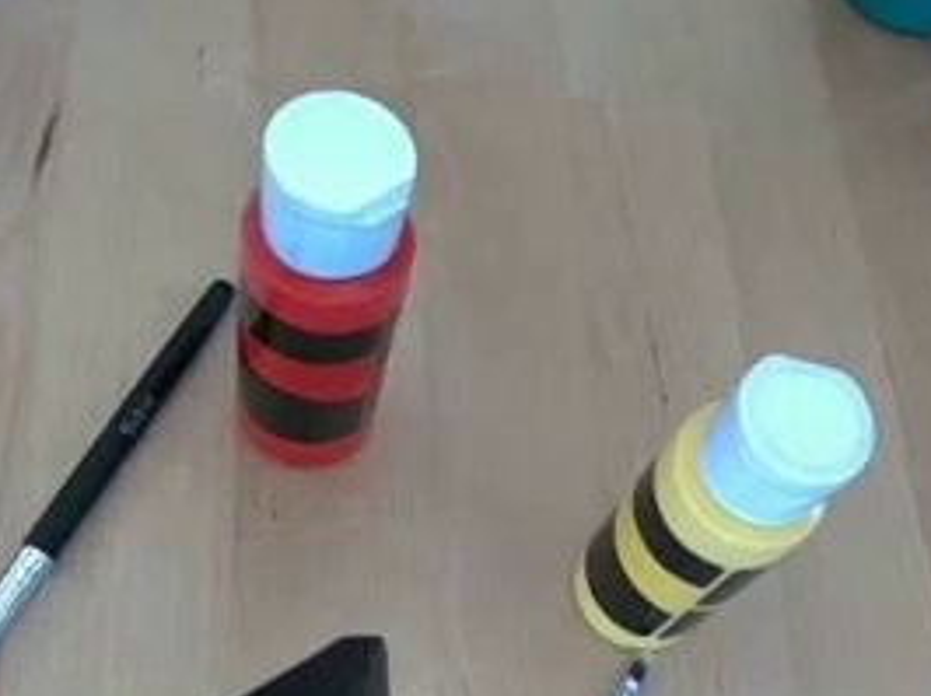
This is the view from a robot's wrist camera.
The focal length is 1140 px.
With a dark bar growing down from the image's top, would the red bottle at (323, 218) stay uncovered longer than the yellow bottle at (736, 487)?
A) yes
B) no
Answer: B)
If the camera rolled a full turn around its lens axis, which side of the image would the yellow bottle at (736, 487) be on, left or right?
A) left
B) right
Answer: B)
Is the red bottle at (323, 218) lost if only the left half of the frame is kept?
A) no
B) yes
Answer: A)
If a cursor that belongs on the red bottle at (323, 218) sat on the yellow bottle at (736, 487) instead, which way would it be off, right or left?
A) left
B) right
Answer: B)
